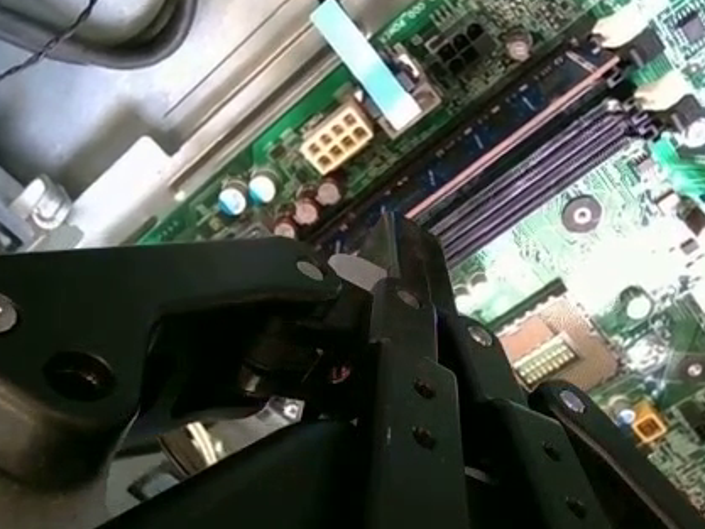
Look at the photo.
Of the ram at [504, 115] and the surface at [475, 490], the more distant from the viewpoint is the ram at [504, 115].
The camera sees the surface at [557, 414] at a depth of 11.1 cm.
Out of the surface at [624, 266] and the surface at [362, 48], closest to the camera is the surface at [362, 48].
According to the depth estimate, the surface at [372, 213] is 18.6 cm from the camera.
